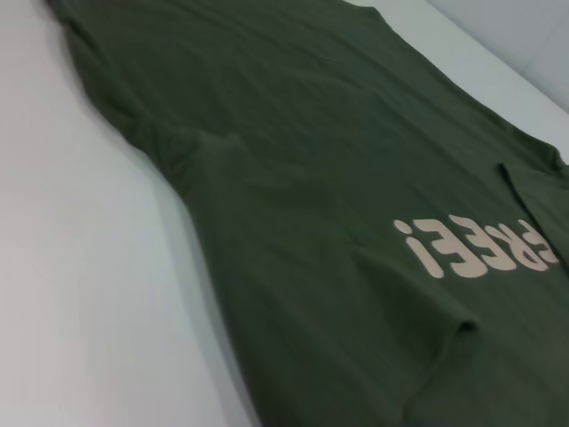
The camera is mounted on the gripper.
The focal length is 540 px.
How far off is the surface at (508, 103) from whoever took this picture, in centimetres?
about 77.7 cm
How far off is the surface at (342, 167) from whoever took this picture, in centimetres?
about 38.4 cm
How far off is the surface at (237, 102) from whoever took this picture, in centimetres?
about 39.5 cm
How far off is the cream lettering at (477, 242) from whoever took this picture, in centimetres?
about 38.7 cm
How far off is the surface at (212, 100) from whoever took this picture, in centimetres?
about 38.0 cm
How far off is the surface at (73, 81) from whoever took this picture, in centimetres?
about 32.5 cm
